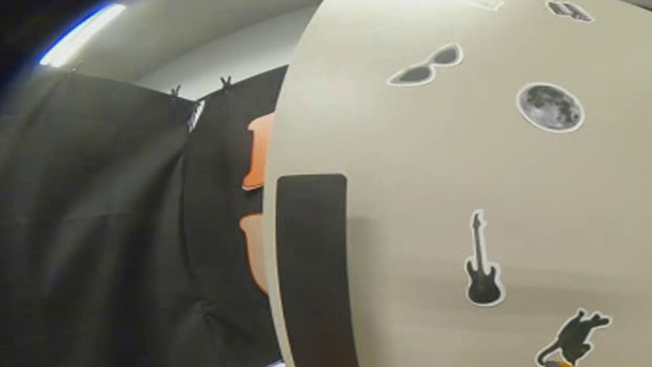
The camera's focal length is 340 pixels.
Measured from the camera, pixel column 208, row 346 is 33.0 inches away.
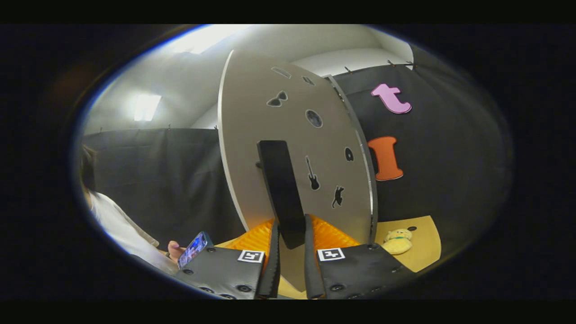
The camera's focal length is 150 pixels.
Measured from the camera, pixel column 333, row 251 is 3.1 inches away.
